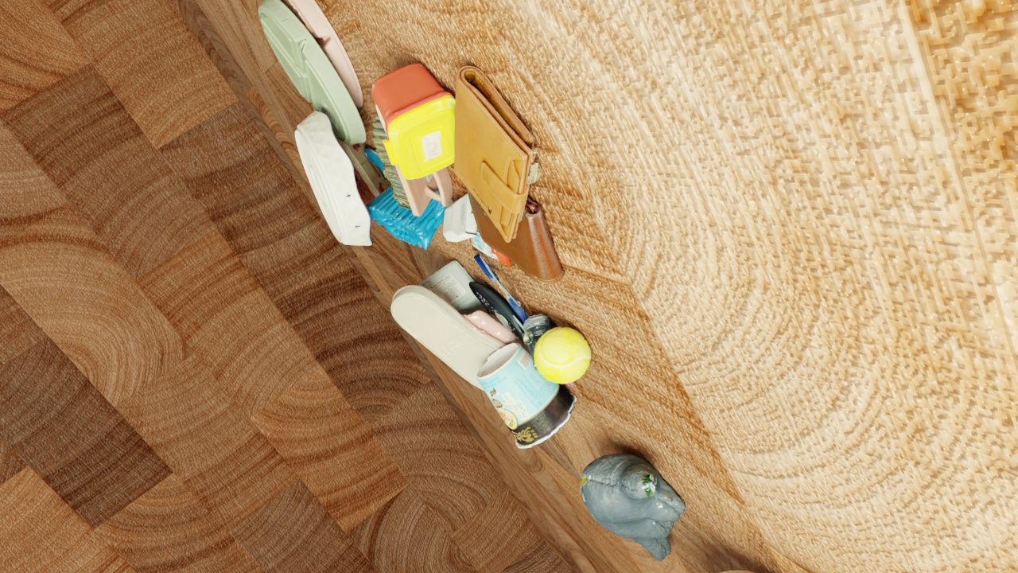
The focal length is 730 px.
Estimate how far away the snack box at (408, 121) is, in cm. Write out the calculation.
Opposite edges: (415, 63), (414, 179)
Real size across the line of sight ~ 11.6 cm
Apparent size = sqrt((415 - 414)**2 + (179 - 63)**2) = 116 px
Distance from the camera = focal length * real size / apparent size = 730 * 11.6 / 116 = 73.0 cm
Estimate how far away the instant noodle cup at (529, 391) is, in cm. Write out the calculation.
Opposite edges: (497, 349), (552, 436)
Real size across the line of sight ~ 14.6 cm
Apparent size = sqrt((552 - 497)**2 + (436 - 349)**2) = 103 px
Distance from the camera = focal length * real size / apparent size = 730 * 14.6 / 103 = 103.5 cm
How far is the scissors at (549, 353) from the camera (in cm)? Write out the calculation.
Opposite edges: (548, 316), (548, 380)
Real size across the line of sight ~ 8.7 cm
Apparent size = 380 - 316 = 64 px
Distance from the camera = focal length * real size / apparent size = 730 * 8.7 / 64 = 99.2 cm
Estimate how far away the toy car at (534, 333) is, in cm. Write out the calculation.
Opposite edges: (548, 316), (525, 344)
Real size across the line of sight ~ 4.7 cm
Apparent size = sqrt((548 - 525)**2 + (344 - 316)**2) = 36 px
Distance from the camera = focal length * real size / apparent size = 730 * 4.7 / 36 = 95.3 cm
